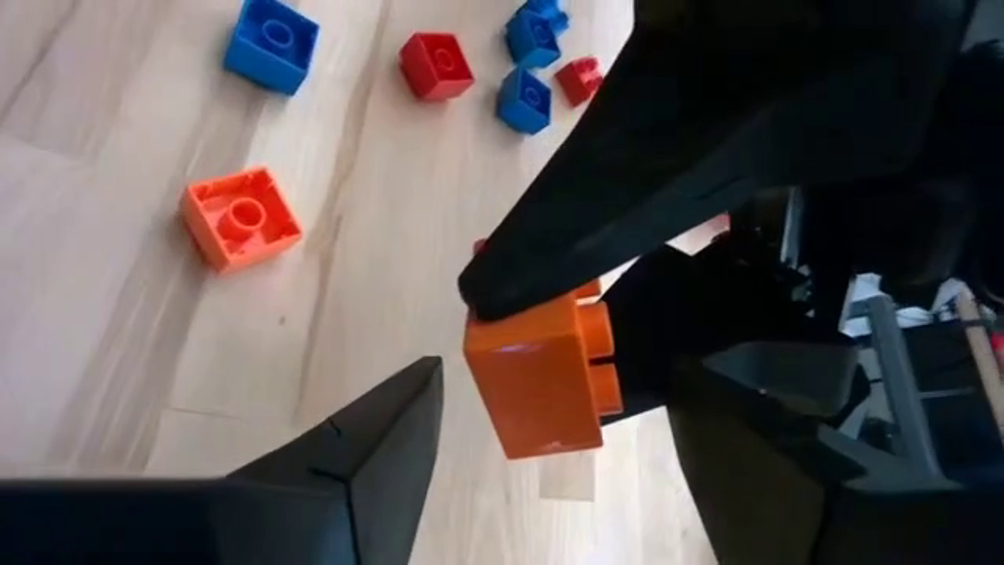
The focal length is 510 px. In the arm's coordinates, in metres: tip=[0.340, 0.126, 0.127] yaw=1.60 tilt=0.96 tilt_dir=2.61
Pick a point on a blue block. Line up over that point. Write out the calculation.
Blue block: pixel (270, 52)
Spot straight below the gripper: (554, 371)
Gap right in the image ≈ -0.057 m
Gap up in the image ≈ 0.158 m
Image right, in the arm's axes = (cos(yaw), sin(yaw)) = (cos(1.60), sin(1.60)) = (-0.029, 1.000)
Image up, in the arm's axes = (-sin(yaw), cos(yaw)) = (-1.000, -0.029)
Move = gap right × image right + gap up × image up = -0.057 × (-0.029, 1.000) + 0.158 × (-1.000, -0.029) = (-0.156, -0.062) m
Goal = tip + move = (0.340, 0.126) + (-0.156, -0.062) = (0.184, 0.064) m
Length of the move = √((-0.156)² + (-0.062)²) = 0.168 m
Lined up before the move (within 0.02 m)? 0.168 ≥ 0.02, so no
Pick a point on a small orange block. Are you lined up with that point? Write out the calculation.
Small orange block: pixel (236, 209)
Spot straight below the gripper: (554, 371)
Gap right in the image ≈ -0.056 m
Gap up in the image ≈ 0.077 m
Image right, in the arm's axes = (cos(yaw), sin(yaw)) = (cos(1.60), sin(1.60)) = (-0.029, 1.000)
Image up, in the arm's axes = (-sin(yaw), cos(yaw)) = (-1.000, -0.029)
Move = gap right × image right + gap up × image up = -0.056 × (-0.029, 1.000) + 0.077 × (-1.000, -0.029) = (-0.075, -0.058) m
Goal = tip + move = (0.340, 0.126) + (-0.075, -0.058) = (0.265, 0.068) m
Length of the move = √((-0.075)² + (-0.058)²) = 0.095 m
Lined up (within 0.02 m)? 0.095 ≥ 0.02, so no
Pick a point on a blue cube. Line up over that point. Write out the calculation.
Blue cube: pixel (531, 38)
Spot straight below the gripper: (554, 371)
Gap right in the image ≈ 0.100 m, after correcting for the viewing angle (in raw pixels, the point is left of the landing spot)
Gap up in the image ≈ 0.282 m
Image right, in the arm's axes = (cos(yaw), sin(yaw)) = (cos(1.60), sin(1.60)) = (-0.029, 1.000)
Image up, in the arm's axes = (-sin(yaw), cos(yaw)) = (-1.000, -0.029)
Move = gap right × image right + gap up × image up = 0.100 × (-0.029, 1.000) + 0.282 × (-1.000, -0.029) = (-0.285, 0.092) m
Goal = tip + move = (0.340, 0.126) + (-0.285, 0.092) = (0.055, 0.218) m
Length of the move = √((-0.285)² + 0.092²) = 0.299 m
Lined up before the move (within 0.02 m)? 0.299 ≥ 0.02, so no
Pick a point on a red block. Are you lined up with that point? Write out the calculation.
Red block: pixel (433, 63)
Spot straight below the gripper: (554, 371)
Gap right in the image ≈ 0.024 m, after correcting for the viewing angle (in raw pixels, the point is left of the landing spot)
Gap up in the image ≈ 0.204 m
Image right, in the arm's axes = (cos(yaw), sin(yaw)) = (cos(1.60), sin(1.60)) = (-0.029, 1.000)
Image up, in the arm's axes = (-sin(yaw), cos(yaw)) = (-1.000, -0.029)
Move = gap right × image right + gap up × image up = 0.024 × (-0.029, 1.000) + 0.204 × (-1.000, -0.029) = (-0.205, 0.018) m
Goal = tip + move = (0.340, 0.126) + (-0.205, 0.018) = (0.135, 0.144) m
Length of the move = √((-0.205)² + 0.018²) = 0.206 m
Lined up (within 0.02 m)? 0.206 ≥ 0.02, so no
